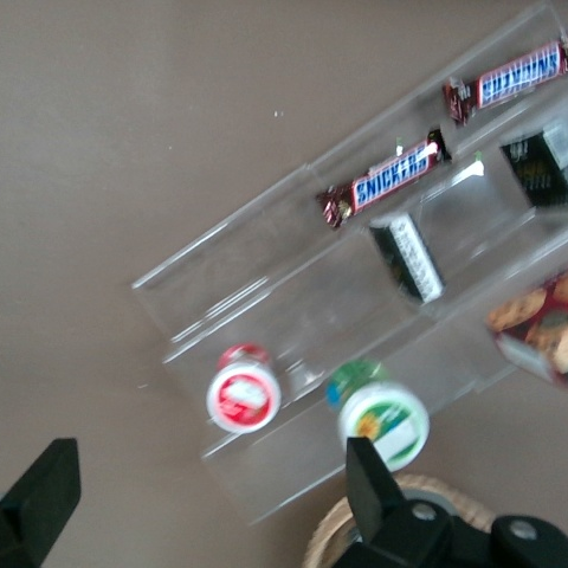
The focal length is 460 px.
Between the red bottle seen at x=244, y=391 and the green gum seen at x=383, y=423, which would min() with key set to pixel x return, the green gum seen at x=383, y=423 or the red bottle seen at x=244, y=391?
1) the red bottle 2) the green gum
1)
To shift a digital zoom from framing the red bottle seen at x=244, y=391 to framing the green gum seen at x=383, y=423, which horizontal direction must the view pan in the image, right or left?
1) right 2) left
1)
